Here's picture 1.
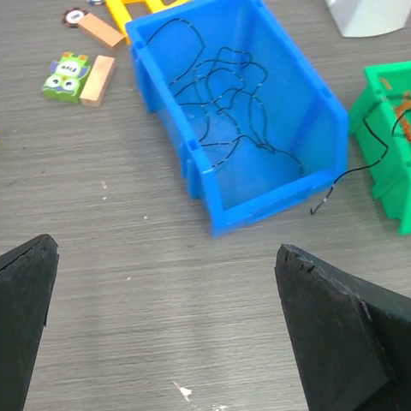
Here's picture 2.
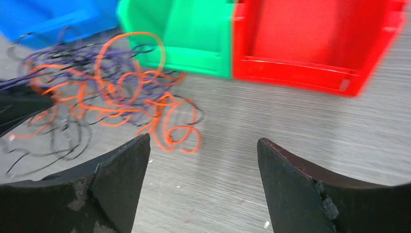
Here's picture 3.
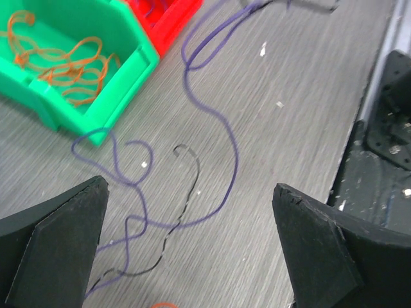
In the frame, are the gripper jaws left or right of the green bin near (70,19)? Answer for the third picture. Right.
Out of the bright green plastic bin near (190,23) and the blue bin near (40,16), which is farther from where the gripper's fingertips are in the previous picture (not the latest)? The blue bin.
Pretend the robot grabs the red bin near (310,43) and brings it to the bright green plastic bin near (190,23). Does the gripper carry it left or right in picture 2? Left.
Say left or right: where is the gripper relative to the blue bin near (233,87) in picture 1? Left.
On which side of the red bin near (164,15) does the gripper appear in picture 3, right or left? Right.
